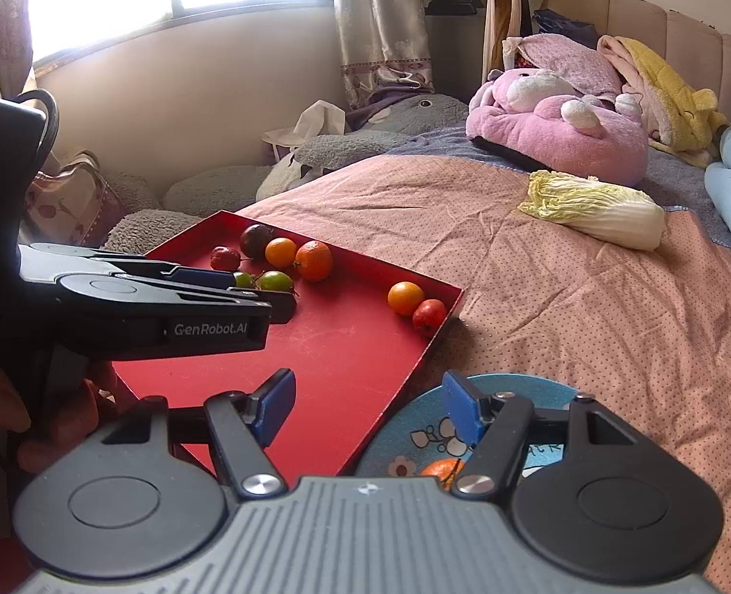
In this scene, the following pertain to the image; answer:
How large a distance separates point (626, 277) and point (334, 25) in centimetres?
158.4

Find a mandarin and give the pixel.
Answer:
(440, 470)

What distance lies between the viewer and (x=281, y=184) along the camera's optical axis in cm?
101.0

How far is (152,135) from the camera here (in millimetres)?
995

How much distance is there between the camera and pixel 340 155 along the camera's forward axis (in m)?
0.915

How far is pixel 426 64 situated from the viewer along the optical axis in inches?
51.46

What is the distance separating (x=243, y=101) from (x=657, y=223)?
1369 millimetres

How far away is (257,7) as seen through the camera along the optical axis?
1.024m

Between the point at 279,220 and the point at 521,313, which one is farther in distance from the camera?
the point at 279,220

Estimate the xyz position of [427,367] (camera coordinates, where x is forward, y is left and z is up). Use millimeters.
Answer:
(281, -49, -56)

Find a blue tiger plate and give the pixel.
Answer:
(517, 387)

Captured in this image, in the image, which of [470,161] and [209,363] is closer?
[209,363]

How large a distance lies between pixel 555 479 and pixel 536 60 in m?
1.313

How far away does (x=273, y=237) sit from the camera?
16.00 inches

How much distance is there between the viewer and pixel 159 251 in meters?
0.381

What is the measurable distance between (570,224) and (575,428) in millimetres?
434

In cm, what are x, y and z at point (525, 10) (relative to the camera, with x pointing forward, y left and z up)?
(105.3, -67.6, 121.0)

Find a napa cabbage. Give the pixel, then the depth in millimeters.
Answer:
[595, 214], 384 millimeters

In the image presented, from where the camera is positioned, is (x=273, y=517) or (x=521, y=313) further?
(x=521, y=313)

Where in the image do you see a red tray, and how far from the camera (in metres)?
[351,366], 0.288 metres

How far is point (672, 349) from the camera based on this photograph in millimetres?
251
